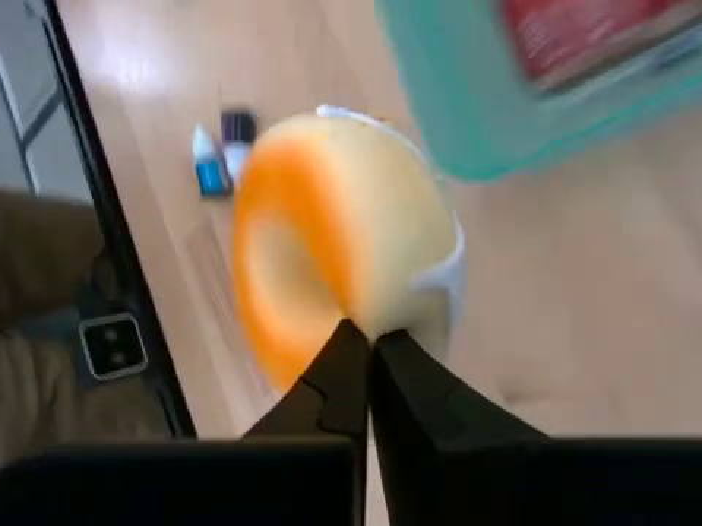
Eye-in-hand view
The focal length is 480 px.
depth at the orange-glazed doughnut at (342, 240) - 103 millimeters
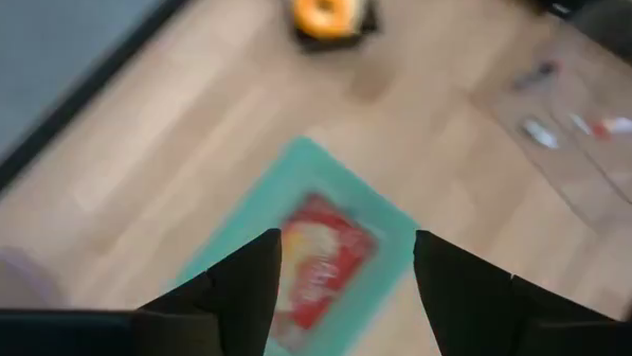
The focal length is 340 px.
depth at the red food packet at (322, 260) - 409 millimeters
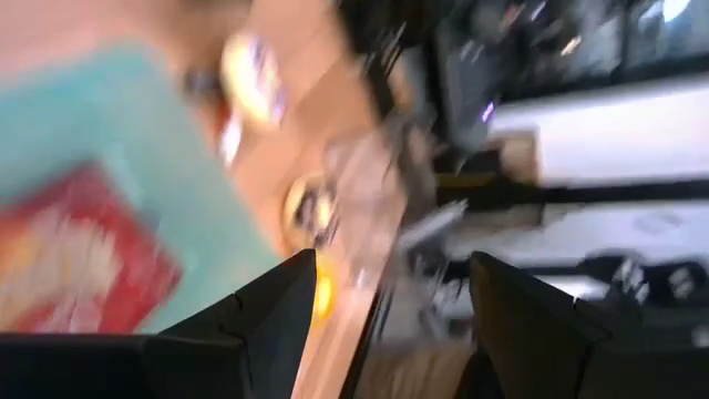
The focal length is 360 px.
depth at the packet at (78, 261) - 217 millimeters
